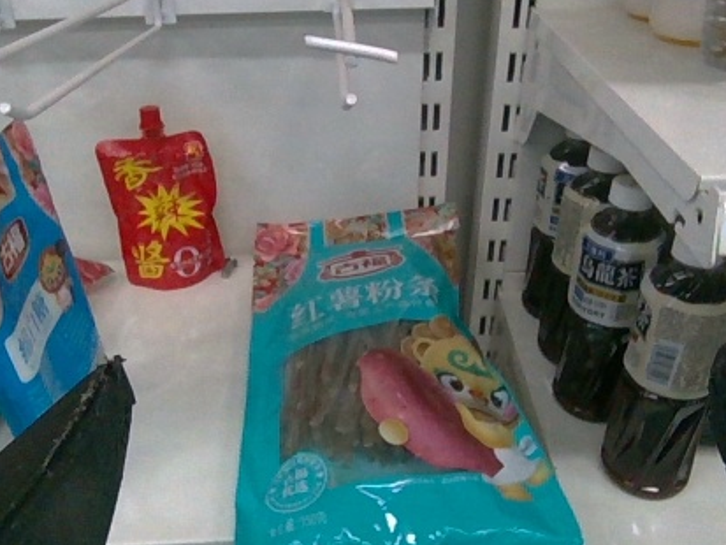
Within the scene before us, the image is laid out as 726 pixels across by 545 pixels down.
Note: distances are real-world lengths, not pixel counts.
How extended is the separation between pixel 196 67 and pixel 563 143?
341 millimetres

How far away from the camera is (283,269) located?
667 millimetres

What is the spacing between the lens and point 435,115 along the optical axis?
67.3 cm

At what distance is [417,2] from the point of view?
0.58m

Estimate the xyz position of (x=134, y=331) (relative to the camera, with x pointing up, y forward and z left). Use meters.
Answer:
(-0.052, 0.620, 0.202)

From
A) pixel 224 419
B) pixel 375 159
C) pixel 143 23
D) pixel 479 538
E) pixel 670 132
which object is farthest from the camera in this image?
pixel 375 159

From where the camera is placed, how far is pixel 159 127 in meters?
0.60

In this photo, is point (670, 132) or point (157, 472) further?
point (157, 472)

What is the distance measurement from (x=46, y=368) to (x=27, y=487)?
39.5 cm

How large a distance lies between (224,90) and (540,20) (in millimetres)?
283

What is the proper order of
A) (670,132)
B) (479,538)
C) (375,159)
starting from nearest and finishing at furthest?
(670,132) → (479,538) → (375,159)

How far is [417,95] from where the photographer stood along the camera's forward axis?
2.149 ft

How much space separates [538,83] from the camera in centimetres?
59.3

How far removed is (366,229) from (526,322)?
0.626 feet

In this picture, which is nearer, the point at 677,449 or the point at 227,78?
the point at 677,449

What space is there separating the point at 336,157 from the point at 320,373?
24.5cm

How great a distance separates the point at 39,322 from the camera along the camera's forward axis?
434mm

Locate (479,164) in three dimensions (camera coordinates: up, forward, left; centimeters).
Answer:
(11.1, 71.9, -11.8)

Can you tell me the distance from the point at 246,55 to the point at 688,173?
411mm

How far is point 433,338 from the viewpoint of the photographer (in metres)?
0.53

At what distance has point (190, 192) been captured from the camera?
63.8 cm

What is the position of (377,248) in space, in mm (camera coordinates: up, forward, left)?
(22, 651, -12)

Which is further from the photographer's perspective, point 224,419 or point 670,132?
point 224,419
